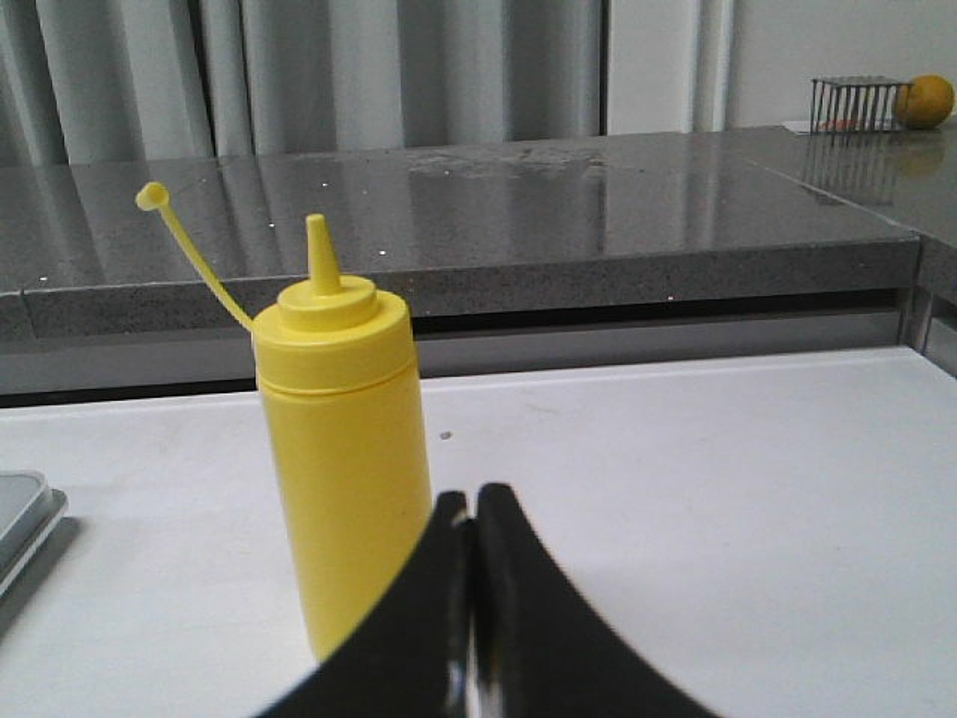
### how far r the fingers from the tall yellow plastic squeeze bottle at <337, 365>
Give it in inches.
Approx. 6.4 inches.

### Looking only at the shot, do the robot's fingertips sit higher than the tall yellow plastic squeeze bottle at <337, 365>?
No.

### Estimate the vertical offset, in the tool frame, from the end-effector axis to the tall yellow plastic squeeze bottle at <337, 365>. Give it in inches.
1.2 inches down.

